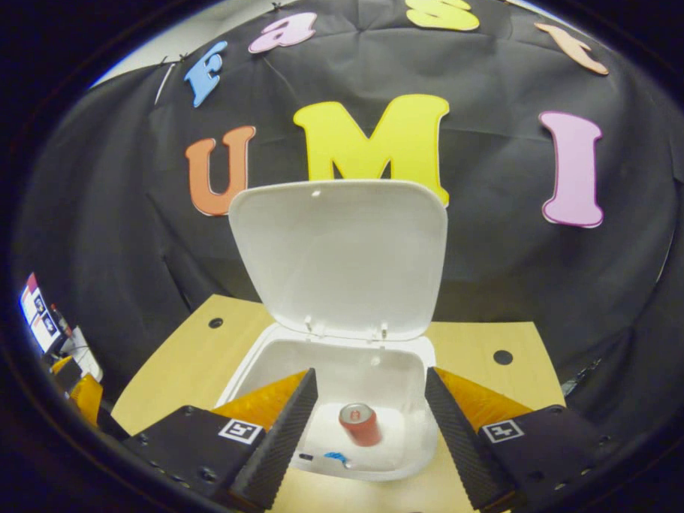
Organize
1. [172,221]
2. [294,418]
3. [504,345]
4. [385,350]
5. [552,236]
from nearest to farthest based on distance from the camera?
[294,418] → [385,350] → [552,236] → [504,345] → [172,221]

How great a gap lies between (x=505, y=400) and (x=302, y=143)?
610mm

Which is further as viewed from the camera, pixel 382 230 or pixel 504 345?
pixel 504 345

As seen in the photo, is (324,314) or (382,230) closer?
(382,230)

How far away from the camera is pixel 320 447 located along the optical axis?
26.0cm

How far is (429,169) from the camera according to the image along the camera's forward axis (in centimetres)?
44.3

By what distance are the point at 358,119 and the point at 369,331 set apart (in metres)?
0.480

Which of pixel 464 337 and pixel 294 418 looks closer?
pixel 294 418

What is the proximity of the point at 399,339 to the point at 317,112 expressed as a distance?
554 mm

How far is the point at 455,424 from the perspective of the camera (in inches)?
2.79

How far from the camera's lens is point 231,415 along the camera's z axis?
77 millimetres

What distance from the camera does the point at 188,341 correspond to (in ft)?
1.980

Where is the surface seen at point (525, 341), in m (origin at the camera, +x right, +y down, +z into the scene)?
(0.496, 0.262, 0.475)

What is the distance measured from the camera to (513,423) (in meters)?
0.049

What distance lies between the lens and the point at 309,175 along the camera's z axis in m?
0.540

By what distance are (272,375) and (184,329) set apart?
62.4 cm

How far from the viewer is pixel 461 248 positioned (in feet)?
1.593

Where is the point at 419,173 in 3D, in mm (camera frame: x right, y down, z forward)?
(155, -200, 454)

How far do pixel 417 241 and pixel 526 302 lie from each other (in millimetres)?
558

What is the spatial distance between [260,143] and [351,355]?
1.959ft

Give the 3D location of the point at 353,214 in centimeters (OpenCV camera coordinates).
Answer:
(0.8, -3.6, 17.6)

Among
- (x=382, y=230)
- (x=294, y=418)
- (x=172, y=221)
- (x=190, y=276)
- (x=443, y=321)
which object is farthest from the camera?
(x=190, y=276)

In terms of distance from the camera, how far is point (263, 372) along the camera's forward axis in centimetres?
23.8
